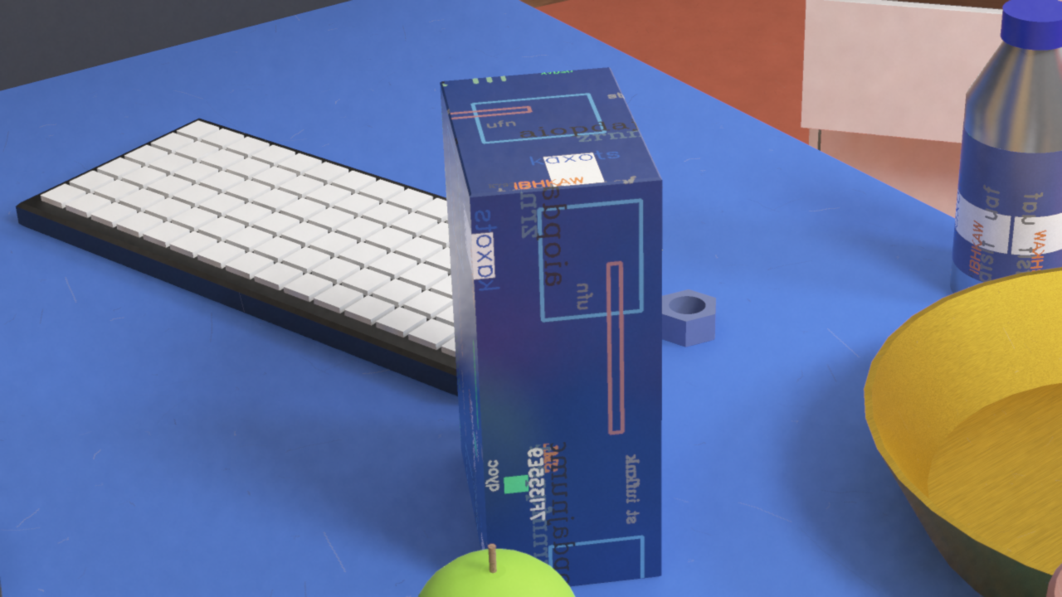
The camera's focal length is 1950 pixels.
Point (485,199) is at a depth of 642 millimetres.
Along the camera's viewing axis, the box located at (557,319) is 668 millimetres out.
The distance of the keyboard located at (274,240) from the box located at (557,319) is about 306 millimetres.
